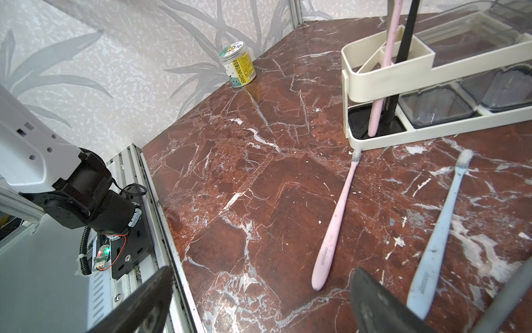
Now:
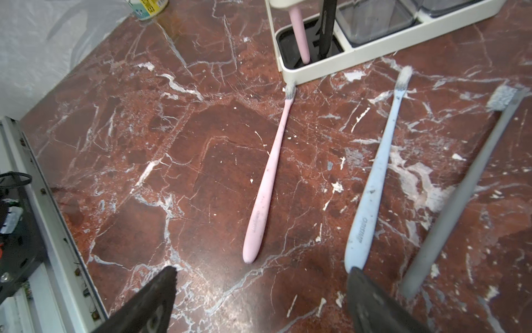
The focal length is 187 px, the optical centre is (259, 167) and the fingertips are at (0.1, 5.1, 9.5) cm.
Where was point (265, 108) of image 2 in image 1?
[333, 165]
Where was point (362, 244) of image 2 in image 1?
[424, 295]
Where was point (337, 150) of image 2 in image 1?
[399, 210]
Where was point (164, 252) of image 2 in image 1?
[243, 266]
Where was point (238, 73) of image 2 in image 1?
[310, 135]
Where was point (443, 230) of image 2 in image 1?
[509, 300]
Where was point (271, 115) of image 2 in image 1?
[338, 171]
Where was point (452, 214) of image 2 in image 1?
[517, 288]
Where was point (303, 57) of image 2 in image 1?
[370, 132]
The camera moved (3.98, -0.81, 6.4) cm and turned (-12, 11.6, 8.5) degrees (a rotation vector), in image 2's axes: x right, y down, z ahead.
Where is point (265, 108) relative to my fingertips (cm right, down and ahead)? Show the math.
In image 1: (333, 165)
Lens distortion: small
Without the rotation = (333, 165) rotated by (12, -11.6, -8.5) degrees = (290, 118)
Disparity in x = 290 - 265 = 25 px
Pixels from centre = 290 - 259 = 31 px
Depth = (focal length * move right - pixels from centre * move ahead) / disparity = (187 * 3.98 - 31 * 6.4) / 25 = (744.26 - 198.4) / 25 = 545.86 / 25 = 21.8 cm
Right of the camera: about 0.7 cm
Down from the camera: about -6.5 cm
Offset = (right, down, depth) - fingertips = (0.7, -6.5, 21.8) - (0.1, 5.1, 9.5) = (0.6, -11.6, 12.3) cm
Between the fingers? no
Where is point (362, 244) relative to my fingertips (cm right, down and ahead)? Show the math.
In image 1: (424, 295)
Lens distortion: small, but non-square pixels can throw off triangulation
Estimated depth: about 14.0 cm
Right of the camera: about 7.7 cm
Down from the camera: about 5.3 cm
Offset = (right, down, depth) - fingertips = (7.7, 5.3, 14.0) - (0.1, 5.1, 9.5) = (7.6, 0.2, 4.5) cm
Between the fingers? no
